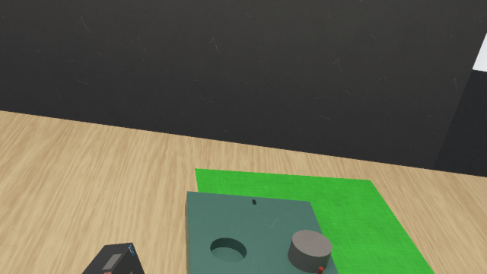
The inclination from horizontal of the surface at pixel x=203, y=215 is 0 deg.
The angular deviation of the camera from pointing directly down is 64 deg.
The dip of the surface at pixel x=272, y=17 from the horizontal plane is 90 deg.
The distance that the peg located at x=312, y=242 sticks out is 1 inch.
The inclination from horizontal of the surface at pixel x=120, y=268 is 63 deg.
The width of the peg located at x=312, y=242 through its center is 2 inches.
